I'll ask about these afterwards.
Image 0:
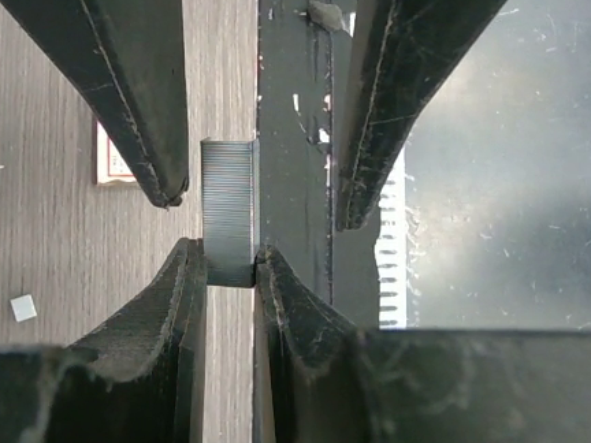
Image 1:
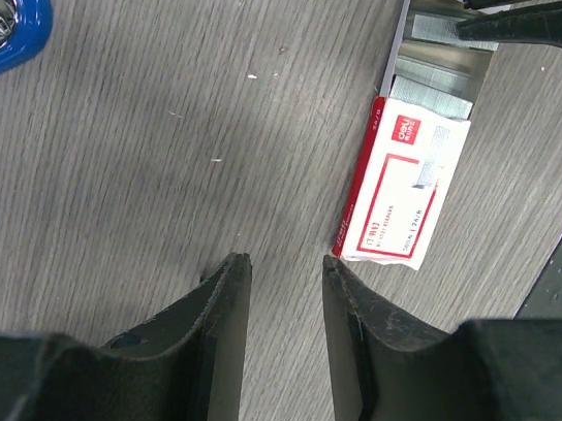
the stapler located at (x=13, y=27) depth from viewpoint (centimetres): 13.0
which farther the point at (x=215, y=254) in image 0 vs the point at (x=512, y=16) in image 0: point at (x=512, y=16) in image 0
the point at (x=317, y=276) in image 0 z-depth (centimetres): 41.1
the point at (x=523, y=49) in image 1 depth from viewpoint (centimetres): 16.6
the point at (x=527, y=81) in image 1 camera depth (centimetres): 17.0
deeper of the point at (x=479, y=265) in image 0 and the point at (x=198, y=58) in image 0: point at (x=479, y=265) in image 0
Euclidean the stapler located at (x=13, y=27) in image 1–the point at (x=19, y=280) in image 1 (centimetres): 9.5
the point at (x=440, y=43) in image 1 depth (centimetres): 15.1
